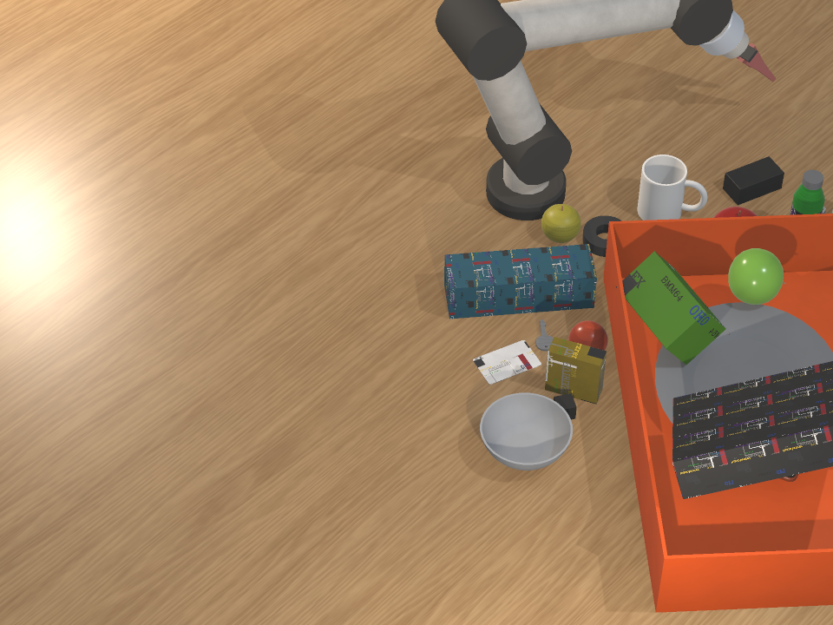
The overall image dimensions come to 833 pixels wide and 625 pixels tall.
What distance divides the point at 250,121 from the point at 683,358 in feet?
2.816

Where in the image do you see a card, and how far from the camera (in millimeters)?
[507, 362], 2925 millimeters

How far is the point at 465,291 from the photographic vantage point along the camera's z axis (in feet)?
9.647

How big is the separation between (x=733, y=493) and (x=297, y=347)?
663mm

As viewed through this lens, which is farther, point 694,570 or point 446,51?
point 446,51

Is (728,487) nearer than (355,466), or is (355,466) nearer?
(728,487)

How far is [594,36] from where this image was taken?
2.938 metres

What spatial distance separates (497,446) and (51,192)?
85.4 cm

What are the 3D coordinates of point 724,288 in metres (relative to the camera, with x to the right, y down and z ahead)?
(0.461, -0.036, 3.021)

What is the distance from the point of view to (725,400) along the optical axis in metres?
2.677

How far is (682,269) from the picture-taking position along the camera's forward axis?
3027mm

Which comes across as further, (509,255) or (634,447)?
(509,255)

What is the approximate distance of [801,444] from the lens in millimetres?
2524

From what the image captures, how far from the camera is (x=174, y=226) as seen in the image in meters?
3.111

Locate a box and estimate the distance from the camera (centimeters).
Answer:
(575, 370), 283.5 centimeters

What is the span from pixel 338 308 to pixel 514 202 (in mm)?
328

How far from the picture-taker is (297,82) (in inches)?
131.36

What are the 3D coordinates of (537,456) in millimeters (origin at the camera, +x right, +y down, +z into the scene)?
(168, 199, 2805)

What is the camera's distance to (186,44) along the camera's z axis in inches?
133.92
